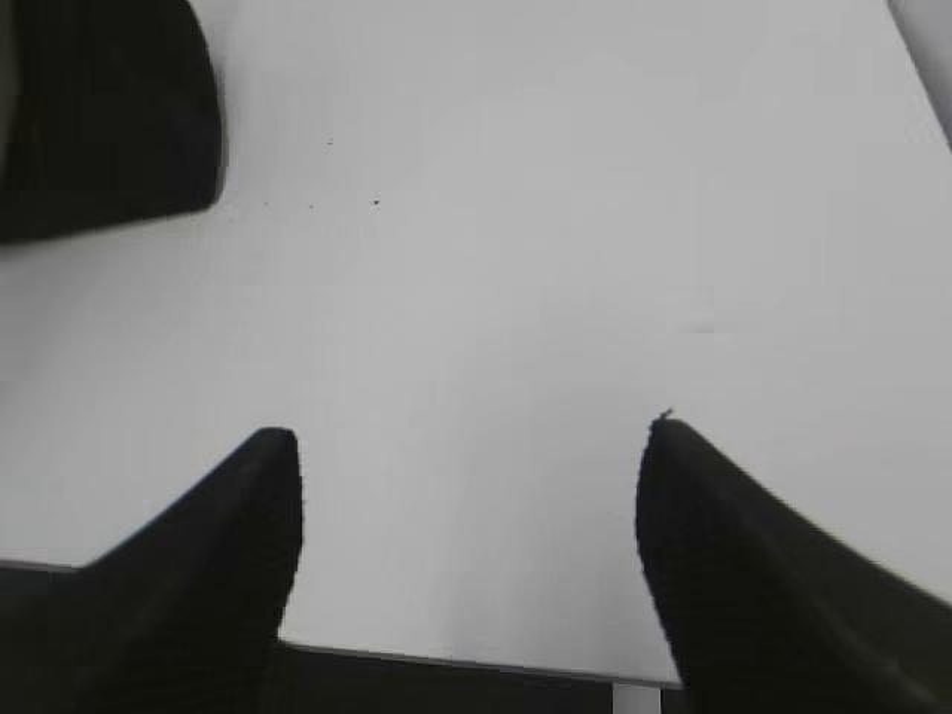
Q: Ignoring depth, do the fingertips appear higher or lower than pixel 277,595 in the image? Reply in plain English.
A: The fingertips are higher in the image.
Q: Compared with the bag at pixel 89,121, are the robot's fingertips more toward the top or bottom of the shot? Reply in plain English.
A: The robot's fingertips are nearer the bottom of the shot than the bag at pixel 89,121.
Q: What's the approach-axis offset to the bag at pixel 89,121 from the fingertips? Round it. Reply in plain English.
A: Along the gripper's pointing direction, the bag at pixel 89,121 lies ahead of the fingertips by 33 centimetres.
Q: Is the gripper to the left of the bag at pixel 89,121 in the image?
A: no
